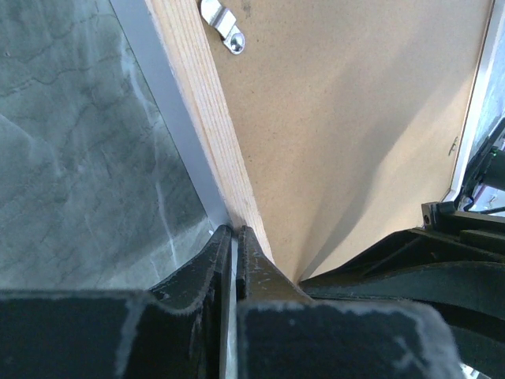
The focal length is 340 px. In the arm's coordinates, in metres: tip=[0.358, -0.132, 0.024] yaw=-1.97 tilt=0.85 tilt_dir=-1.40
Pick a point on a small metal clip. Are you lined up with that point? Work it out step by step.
Small metal clip: pixel (217, 15)
Where the gripper would land if lowered straight down: (211, 216)
Error right in the image ≈ -0.005 m
Error up in the image ≈ 0.085 m
Image right, in the arm's axes = (cos(yaw), sin(yaw)) = (cos(-1.97), sin(-1.97)) = (-0.389, -0.921)
Image up, in the arm's axes = (-sin(yaw), cos(yaw)) = (0.921, -0.389)
Move = error right · image right + error up · image up = -0.005 · (-0.389, -0.921) + 0.085 · (0.921, -0.389) = (0.080, -0.028) m
Goal = tip + move = (0.358, -0.132) + (0.080, -0.028) = (0.438, -0.160) m
Distance to move = √(0.080² + (-0.028)²) = 0.085 m
Lined up (within 0.02 m)? 0.085 ≥ 0.02, so no
